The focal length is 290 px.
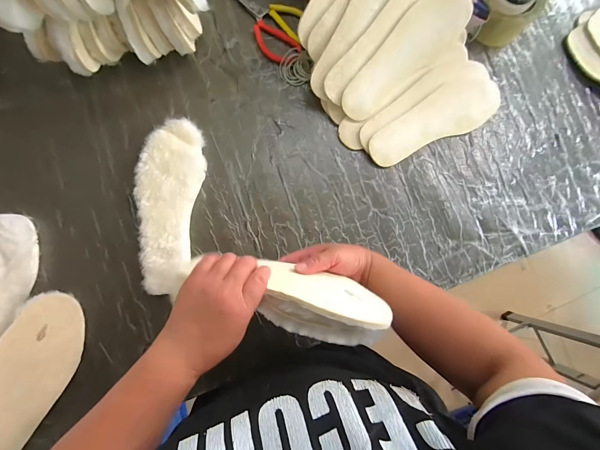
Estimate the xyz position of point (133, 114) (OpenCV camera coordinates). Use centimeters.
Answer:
(-28.0, -18.6, 49.5)

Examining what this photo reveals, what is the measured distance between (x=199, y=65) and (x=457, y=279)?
0.582 metres

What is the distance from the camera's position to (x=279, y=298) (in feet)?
1.039

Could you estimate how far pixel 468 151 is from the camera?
53.5 centimetres

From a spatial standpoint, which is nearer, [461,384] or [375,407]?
[375,407]

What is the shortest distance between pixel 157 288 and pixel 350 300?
0.298 metres

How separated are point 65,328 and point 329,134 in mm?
511

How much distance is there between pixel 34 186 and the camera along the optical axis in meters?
0.465

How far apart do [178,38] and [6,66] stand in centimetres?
28.1

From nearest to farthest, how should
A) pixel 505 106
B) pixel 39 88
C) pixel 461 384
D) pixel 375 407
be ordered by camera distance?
pixel 375 407, pixel 461 384, pixel 39 88, pixel 505 106

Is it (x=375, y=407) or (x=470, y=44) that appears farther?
(x=470, y=44)

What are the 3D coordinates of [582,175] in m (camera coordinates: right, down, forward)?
(0.524, -0.091, 0.545)

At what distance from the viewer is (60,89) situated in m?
0.477

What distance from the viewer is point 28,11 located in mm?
370

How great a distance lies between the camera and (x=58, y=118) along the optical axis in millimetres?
475

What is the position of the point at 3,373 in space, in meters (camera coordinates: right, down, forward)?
(-0.385, 0.193, 0.381)

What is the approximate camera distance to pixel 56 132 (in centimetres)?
47.6

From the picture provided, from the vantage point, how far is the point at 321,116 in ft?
1.707

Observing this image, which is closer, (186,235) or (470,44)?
(186,235)

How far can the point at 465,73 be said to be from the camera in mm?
530

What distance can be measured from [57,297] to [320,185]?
1.419 feet

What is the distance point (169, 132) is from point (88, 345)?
353 mm

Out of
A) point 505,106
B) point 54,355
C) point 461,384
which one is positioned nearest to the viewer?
point 461,384
